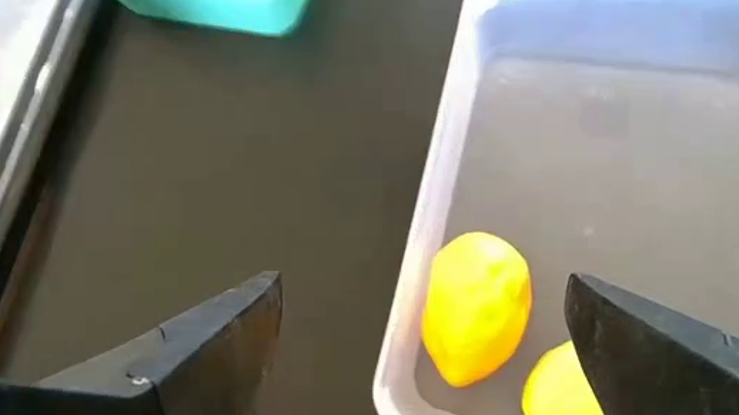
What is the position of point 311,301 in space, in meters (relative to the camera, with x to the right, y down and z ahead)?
(-0.036, 0.059, 0.292)

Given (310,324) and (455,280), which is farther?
(310,324)

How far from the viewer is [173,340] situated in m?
0.071

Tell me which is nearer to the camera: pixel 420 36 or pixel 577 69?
pixel 577 69

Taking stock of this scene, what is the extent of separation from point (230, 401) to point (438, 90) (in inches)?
10.91

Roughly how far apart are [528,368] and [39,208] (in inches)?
14.80

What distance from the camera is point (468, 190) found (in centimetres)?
29.2

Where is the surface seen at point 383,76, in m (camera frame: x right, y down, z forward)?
(0.010, -0.095, 0.336)

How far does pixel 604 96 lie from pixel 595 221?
8.5 centimetres

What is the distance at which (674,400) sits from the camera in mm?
70

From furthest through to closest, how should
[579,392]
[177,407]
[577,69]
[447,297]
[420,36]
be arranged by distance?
[420,36] > [577,69] > [447,297] > [579,392] > [177,407]

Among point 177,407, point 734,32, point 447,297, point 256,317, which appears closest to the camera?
point 177,407

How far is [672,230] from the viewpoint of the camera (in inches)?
10.06

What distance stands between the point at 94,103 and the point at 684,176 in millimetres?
439

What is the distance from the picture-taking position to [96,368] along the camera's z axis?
0.063 metres

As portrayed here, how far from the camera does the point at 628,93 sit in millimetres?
287

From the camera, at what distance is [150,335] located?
73 mm

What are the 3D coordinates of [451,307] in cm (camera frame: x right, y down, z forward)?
(4.0, 4.8, 22.2)

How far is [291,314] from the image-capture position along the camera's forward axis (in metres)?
0.292

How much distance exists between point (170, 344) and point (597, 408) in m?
0.192

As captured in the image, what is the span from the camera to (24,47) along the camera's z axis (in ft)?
1.385

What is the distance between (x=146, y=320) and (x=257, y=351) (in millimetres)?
264
